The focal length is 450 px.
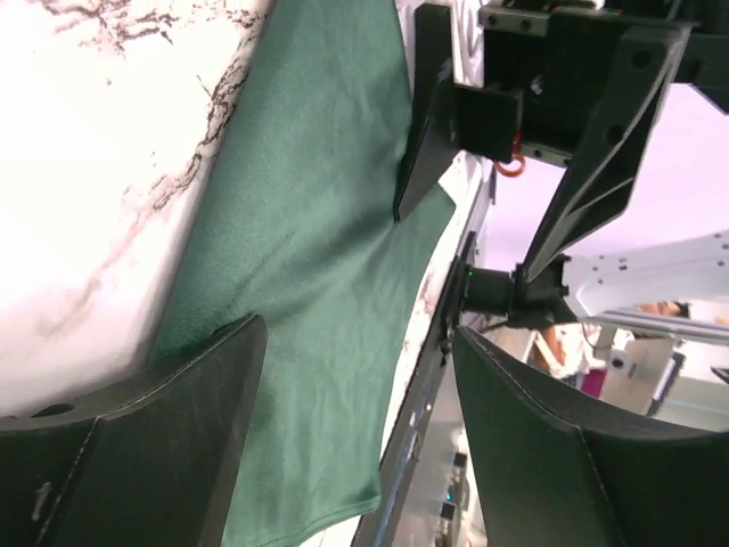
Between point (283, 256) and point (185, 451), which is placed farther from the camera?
point (283, 256)

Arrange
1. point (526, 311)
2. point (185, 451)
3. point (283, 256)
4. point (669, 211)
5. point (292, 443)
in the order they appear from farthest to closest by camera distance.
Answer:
point (669, 211) → point (526, 311) → point (292, 443) → point (283, 256) → point (185, 451)

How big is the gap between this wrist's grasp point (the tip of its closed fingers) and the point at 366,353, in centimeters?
13.0

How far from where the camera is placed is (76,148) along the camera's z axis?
3.42 inches

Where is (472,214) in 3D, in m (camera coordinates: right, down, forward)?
(0.149, -0.091, 0.637)

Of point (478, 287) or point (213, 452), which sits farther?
point (478, 287)

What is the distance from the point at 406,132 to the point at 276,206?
0.144 m

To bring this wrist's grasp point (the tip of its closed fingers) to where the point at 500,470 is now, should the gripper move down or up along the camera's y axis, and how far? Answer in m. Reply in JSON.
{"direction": "down", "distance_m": 0.024}

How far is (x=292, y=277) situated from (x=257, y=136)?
0.056 meters

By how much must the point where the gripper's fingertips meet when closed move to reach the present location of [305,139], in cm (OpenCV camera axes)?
(-1.7, -7.0, 1.6)

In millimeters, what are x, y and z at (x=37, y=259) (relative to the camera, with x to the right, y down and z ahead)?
(-62, -4, 83)

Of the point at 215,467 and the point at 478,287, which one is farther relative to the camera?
the point at 478,287

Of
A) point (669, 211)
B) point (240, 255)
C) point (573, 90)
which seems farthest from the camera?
point (669, 211)

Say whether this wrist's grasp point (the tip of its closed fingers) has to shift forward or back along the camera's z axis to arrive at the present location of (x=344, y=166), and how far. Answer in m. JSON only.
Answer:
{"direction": "forward", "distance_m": 0.053}

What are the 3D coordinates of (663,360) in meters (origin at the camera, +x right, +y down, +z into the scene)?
(0.620, 0.171, 0.925)

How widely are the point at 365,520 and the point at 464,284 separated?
0.330 metres

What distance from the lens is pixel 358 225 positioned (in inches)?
9.07

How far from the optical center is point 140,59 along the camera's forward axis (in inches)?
3.83

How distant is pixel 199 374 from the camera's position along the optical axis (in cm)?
10.8

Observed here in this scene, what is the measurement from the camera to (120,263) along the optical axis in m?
0.100

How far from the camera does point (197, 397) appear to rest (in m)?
0.107

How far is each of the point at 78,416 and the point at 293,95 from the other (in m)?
0.115

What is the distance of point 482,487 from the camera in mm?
114

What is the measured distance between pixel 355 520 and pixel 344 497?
6.0cm

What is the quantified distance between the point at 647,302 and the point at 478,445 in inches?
18.03

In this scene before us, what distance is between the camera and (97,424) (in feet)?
0.229

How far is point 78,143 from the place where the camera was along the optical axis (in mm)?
87
